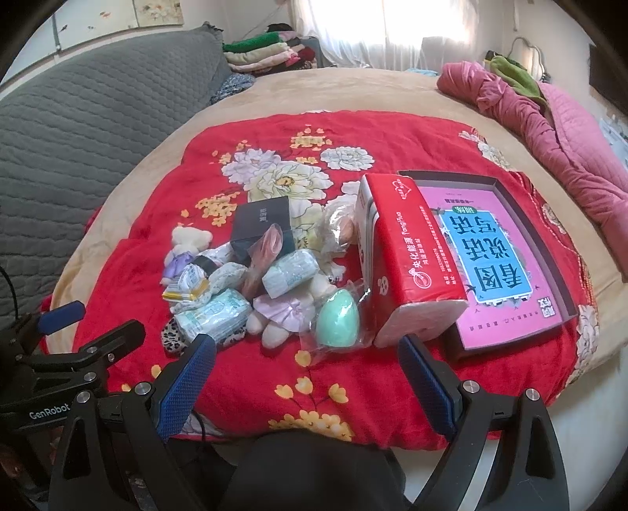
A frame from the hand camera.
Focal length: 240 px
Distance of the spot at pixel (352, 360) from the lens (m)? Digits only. 0.224
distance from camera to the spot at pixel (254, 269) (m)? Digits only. 0.254
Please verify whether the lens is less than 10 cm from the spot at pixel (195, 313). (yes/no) No
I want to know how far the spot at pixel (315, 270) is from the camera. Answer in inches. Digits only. 9.0
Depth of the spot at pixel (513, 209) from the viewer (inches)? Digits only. 12.3
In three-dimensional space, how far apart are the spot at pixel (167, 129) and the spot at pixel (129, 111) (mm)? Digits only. 224
